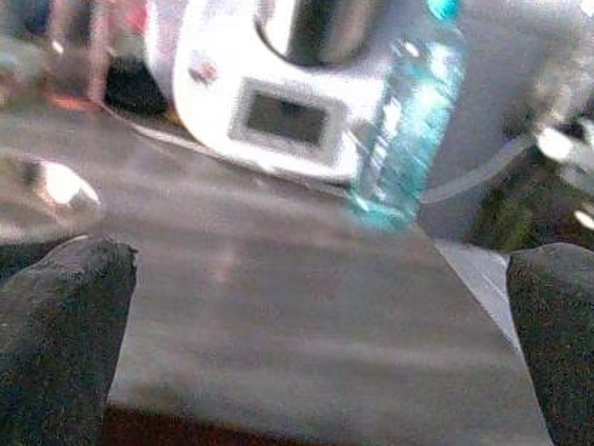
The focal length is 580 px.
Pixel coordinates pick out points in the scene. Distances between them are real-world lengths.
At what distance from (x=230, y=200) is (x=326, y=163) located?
0.466ft

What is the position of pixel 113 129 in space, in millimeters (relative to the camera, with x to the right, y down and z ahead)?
(-216, -110, 665)

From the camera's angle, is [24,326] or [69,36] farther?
[69,36]

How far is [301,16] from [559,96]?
0.362 m

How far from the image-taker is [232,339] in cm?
32.2

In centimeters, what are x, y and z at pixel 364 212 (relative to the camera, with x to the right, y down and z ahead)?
(6.8, -1.1, 59.4)

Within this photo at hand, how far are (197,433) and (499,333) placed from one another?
0.245 metres

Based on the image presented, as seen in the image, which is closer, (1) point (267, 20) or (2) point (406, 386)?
(2) point (406, 386)

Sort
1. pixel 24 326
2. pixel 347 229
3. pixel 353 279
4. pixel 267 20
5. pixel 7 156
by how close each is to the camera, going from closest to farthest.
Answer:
pixel 24 326, pixel 7 156, pixel 353 279, pixel 347 229, pixel 267 20

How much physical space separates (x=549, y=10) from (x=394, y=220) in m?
0.554

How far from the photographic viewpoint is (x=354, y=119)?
2.187 feet

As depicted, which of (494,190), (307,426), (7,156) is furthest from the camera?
(494,190)

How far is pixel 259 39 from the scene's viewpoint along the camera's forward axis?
2.270 ft

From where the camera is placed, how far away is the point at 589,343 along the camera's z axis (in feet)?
0.260

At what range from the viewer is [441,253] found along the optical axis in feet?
1.882

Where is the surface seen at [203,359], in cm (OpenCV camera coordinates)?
(-4.9, 7.1, 29.7)

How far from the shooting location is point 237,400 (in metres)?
0.279

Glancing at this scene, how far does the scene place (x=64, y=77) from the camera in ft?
2.353

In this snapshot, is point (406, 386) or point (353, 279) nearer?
point (406, 386)

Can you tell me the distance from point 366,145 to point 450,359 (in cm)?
28.0

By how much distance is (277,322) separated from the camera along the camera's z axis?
352 mm

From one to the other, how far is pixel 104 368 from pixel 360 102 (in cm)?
62.0

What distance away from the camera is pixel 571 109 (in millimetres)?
760
